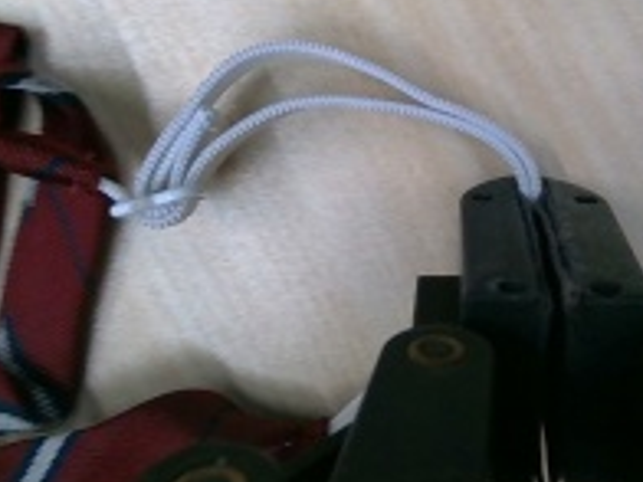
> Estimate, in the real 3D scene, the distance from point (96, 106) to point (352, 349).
Somewhere around 0.05 m.
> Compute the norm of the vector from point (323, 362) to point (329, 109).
About 0.04 m, straight-line.
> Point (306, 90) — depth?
It's about 0.11 m away.
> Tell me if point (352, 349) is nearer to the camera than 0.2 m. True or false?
true
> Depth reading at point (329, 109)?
It's about 0.11 m away.
